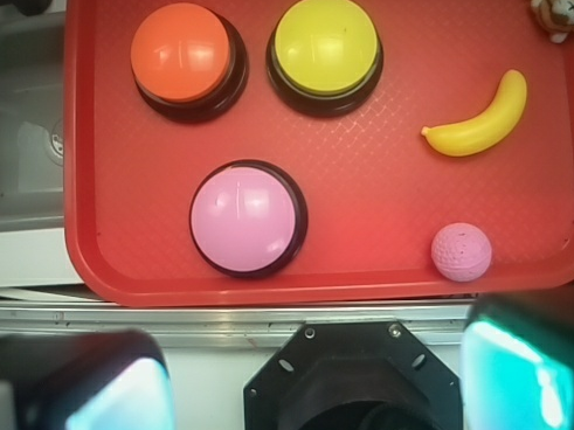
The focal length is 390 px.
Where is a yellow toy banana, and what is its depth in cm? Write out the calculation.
Pixel: (479, 119)
Edge pixels: (437, 151), (527, 90)
Apparent size = √((527 − 437)² + (151 − 90)²) = 109 px
Actual size ≈ 8.0 cm
Distance from the camera = focal length × actual size ÷ apparent size = 390 × 8.0 ÷ 109 = 28.6 cm
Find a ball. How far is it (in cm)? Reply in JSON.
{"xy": [462, 251], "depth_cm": 26.1}
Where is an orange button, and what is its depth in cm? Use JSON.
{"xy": [181, 53], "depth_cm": 25.2}
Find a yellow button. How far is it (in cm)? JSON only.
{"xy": [326, 46], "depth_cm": 25.4}
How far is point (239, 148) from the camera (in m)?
0.289
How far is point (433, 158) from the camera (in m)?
0.292
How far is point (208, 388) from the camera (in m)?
0.282
